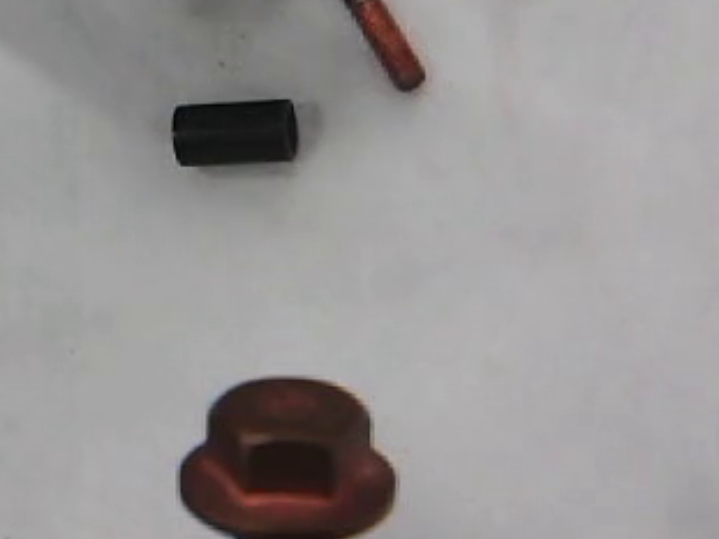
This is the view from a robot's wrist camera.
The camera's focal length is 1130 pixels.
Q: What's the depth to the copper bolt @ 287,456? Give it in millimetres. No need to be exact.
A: roughly 94 millimetres
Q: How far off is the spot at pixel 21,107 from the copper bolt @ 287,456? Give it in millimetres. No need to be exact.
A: roughly 281 millimetres
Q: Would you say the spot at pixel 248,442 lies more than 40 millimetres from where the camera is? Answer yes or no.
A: yes
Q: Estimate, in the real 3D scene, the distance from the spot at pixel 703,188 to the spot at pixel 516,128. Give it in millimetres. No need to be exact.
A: roughly 53 millimetres
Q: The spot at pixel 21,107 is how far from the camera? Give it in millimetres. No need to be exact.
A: roughly 348 millimetres
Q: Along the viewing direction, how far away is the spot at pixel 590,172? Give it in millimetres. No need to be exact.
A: roughly 320 millimetres
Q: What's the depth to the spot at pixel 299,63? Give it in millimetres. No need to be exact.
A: roughly 338 millimetres
